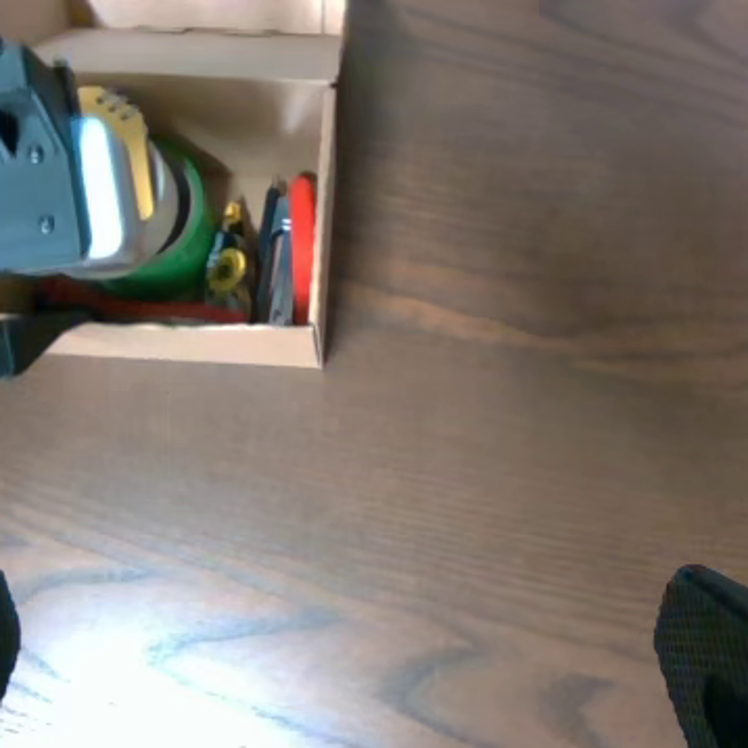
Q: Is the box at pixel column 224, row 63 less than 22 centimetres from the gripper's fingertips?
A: Nope
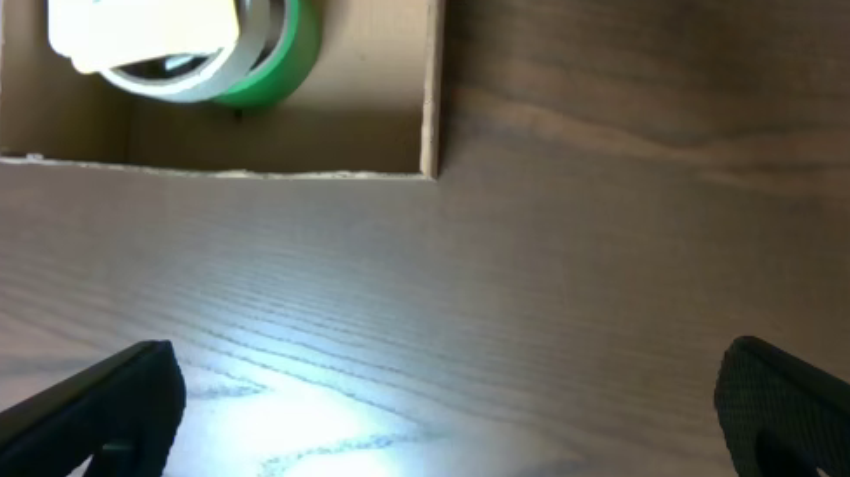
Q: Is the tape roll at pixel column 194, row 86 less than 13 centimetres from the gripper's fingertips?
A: Nope
